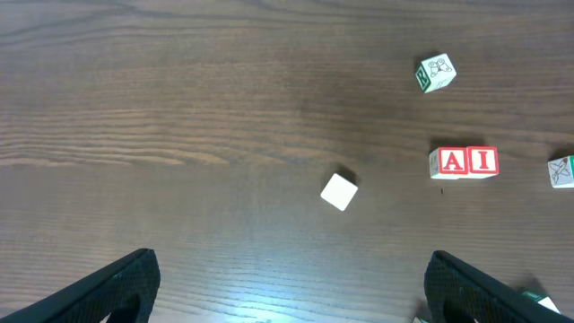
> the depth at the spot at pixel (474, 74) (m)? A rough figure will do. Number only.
0.36
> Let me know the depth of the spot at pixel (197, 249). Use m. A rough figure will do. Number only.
0.35
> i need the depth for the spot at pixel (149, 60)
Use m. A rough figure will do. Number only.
0.42
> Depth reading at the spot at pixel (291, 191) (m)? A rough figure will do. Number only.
0.35
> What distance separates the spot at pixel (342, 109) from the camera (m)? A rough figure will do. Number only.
0.37
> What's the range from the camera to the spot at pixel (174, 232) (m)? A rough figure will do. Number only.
0.36
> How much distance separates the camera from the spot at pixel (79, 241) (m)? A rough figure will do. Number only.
0.38
